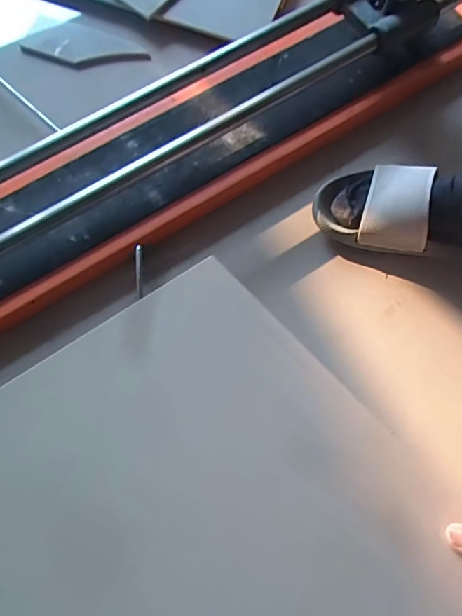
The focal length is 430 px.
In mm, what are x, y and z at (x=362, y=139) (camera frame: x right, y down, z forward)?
(176, -226, 576)

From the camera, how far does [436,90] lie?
59.0 cm

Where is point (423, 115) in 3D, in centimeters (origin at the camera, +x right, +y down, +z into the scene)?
(26.3, -26.3, 58.9)

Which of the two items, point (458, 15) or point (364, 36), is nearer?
point (364, 36)

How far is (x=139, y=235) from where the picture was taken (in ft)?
1.682

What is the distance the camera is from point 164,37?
0.621 metres

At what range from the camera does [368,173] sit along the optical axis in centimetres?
54.2

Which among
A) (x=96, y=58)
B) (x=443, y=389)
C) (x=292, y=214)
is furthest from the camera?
(x=96, y=58)

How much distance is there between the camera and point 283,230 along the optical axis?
0.544 meters

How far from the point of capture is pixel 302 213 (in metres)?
0.546

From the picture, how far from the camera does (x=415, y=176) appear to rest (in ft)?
1.652

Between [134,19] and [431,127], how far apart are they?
0.449 metres

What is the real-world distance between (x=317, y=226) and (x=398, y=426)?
0.252 m

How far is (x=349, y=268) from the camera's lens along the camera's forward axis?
52.8cm

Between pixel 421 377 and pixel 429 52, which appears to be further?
pixel 429 52

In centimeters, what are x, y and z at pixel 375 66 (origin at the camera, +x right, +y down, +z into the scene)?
(18.1, -30.3, 54.0)

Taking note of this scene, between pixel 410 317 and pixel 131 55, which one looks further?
pixel 131 55

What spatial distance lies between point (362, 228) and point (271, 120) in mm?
178

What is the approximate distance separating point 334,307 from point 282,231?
11.6 centimetres

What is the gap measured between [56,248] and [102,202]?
2.99 inches

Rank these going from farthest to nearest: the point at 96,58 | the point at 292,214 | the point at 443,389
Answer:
the point at 96,58
the point at 292,214
the point at 443,389

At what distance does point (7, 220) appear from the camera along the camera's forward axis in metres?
0.514

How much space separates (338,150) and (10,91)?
441 mm
